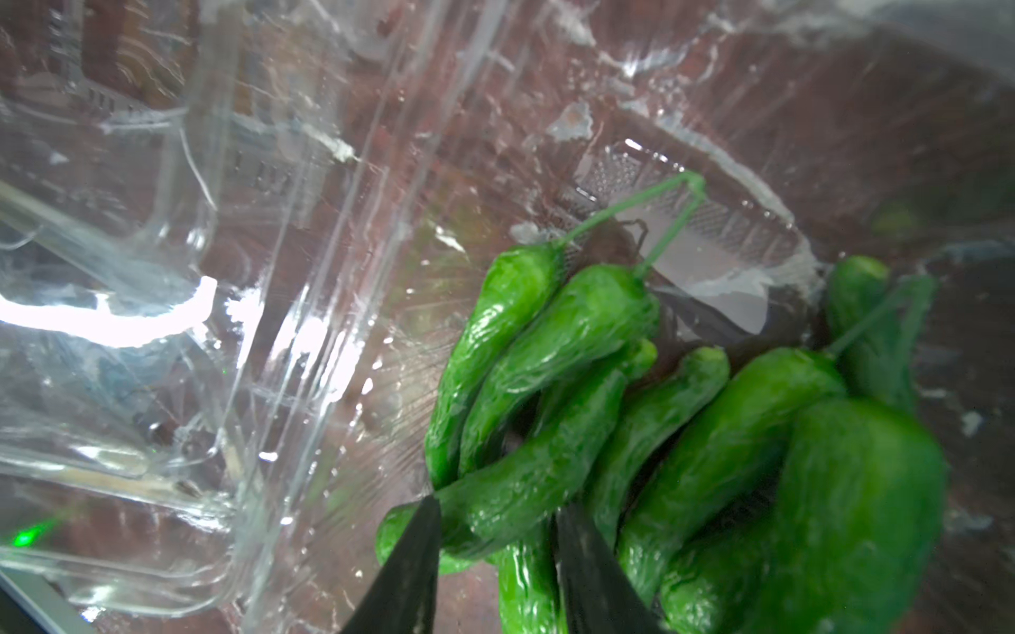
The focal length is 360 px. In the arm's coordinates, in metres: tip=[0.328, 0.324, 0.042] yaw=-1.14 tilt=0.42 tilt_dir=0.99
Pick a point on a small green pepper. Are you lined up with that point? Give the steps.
Small green pepper: pixel (502, 498)
Where the gripper would land: (500, 515)
Error right in the image: about 0.002 m
Error up in the image: about 0.008 m
Image right, in the arm's axes = (cos(yaw), sin(yaw)) = (cos(-1.14), sin(-1.14)) = (0.418, -0.909)
Image up, in the arm's axes = (-sin(yaw), cos(yaw)) = (0.909, 0.418)
Move = error right * image right + error up * image up = 0.002 * (0.418, -0.909) + 0.008 * (0.909, 0.418) = (0.008, 0.002) m
Goal = tip + move = (0.328, 0.324) + (0.008, 0.002) = (0.336, 0.326) m
Length of the move = sqrt(0.008^2 + 0.002^2) = 0.008 m
Lined up (within 0.02 m)? 0.008 < 0.02, so yes
